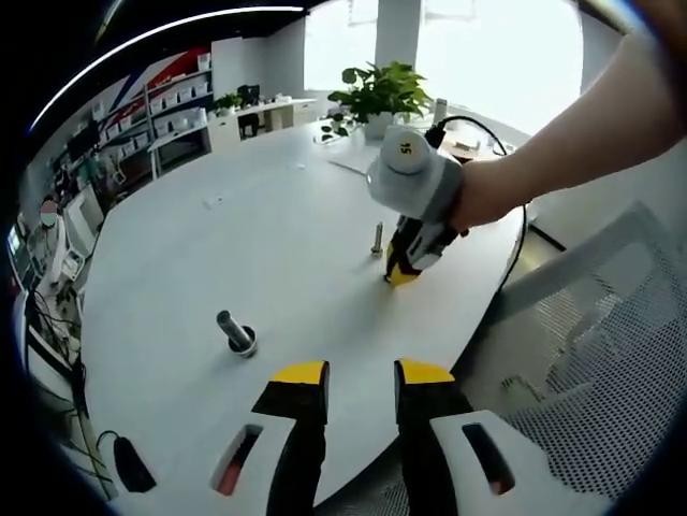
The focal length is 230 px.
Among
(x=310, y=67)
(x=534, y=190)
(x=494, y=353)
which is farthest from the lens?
(x=310, y=67)

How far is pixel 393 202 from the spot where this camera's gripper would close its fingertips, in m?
0.123

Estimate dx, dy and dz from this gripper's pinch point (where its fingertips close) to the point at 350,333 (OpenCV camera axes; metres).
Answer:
(-0.007, 0.036, 0.136)

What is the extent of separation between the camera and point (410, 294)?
0.305 meters

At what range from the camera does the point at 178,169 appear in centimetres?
71.0

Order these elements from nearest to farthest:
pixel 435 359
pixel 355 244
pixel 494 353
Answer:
pixel 435 359 < pixel 355 244 < pixel 494 353

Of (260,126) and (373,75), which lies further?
(260,126)

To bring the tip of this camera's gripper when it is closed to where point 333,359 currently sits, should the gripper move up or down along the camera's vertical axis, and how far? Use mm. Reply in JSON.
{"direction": "down", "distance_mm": 60}

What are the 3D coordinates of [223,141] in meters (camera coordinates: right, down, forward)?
(-1.707, -1.510, 2.216)

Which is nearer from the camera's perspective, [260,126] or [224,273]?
[224,273]

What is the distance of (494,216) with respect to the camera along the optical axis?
0.622 ft

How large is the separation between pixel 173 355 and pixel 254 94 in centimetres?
400.1

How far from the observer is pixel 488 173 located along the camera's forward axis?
0.573ft

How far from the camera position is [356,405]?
20.0 centimetres

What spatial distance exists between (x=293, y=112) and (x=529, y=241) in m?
3.290

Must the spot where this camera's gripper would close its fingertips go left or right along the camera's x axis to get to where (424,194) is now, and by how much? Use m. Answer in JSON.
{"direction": "right", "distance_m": 0.057}

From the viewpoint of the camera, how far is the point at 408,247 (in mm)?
272

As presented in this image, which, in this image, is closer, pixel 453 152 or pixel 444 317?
pixel 444 317

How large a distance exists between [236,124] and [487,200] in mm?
3079

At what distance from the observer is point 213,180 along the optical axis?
579mm

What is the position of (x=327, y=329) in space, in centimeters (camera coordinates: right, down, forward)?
(-3.7, 8.3, 26.4)

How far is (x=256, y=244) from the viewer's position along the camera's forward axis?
0.368 m

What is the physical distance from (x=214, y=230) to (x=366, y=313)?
0.350 metres

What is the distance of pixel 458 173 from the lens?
176mm

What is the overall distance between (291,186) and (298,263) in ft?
0.896

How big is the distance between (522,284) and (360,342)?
246 mm

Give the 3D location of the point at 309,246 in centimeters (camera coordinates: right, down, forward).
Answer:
(-8.0, -2.3, 36.6)
